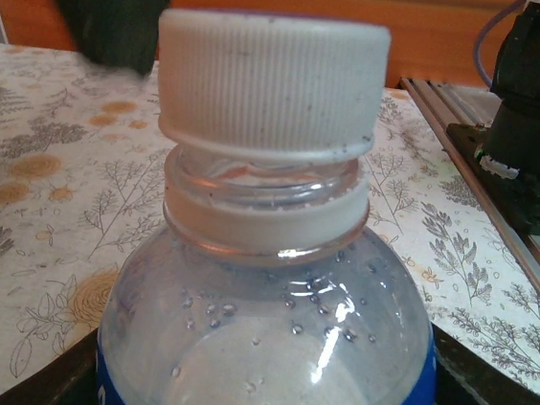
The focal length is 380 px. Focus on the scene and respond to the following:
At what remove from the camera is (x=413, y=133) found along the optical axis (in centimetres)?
44.8

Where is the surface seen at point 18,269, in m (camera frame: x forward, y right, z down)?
(0.219, -0.151, 0.040)

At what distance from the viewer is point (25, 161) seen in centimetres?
31.7

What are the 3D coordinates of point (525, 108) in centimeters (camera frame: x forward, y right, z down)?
(32.2, 21.9, -8.0)

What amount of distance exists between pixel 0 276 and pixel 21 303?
29 mm

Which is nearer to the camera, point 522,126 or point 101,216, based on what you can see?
point 101,216

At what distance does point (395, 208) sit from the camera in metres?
0.313

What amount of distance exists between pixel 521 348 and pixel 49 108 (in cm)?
47.5

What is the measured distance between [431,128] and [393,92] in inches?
5.22

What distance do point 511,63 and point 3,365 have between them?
15.74 inches

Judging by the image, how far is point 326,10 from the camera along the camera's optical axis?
581mm

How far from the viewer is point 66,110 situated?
0.410 meters

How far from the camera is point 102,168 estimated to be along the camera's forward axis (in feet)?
1.051

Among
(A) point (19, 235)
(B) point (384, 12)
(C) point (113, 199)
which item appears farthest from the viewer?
(B) point (384, 12)

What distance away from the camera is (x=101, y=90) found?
18.48 inches

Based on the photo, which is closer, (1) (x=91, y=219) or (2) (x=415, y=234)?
(1) (x=91, y=219)

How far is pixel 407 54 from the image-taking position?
61.4 cm

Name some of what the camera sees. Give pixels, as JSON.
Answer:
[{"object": "ribbed cap", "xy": [273, 89]}, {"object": "short clear bottle", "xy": [268, 328]}]
